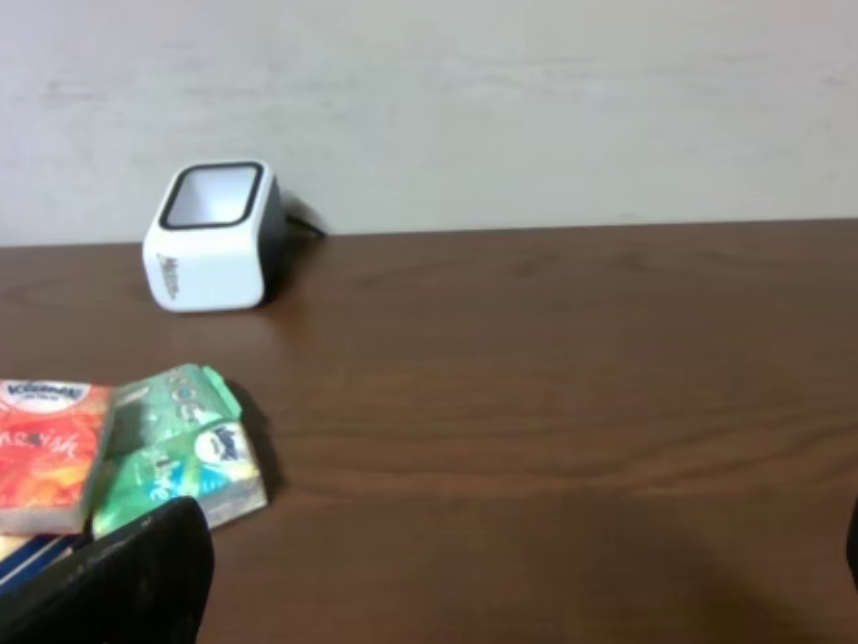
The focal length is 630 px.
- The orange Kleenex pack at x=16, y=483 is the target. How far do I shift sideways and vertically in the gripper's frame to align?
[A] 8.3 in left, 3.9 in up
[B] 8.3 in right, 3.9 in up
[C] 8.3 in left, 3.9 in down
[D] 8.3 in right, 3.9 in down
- [C]
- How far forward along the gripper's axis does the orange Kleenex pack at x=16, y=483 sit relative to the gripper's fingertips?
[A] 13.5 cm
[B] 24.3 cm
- [A]
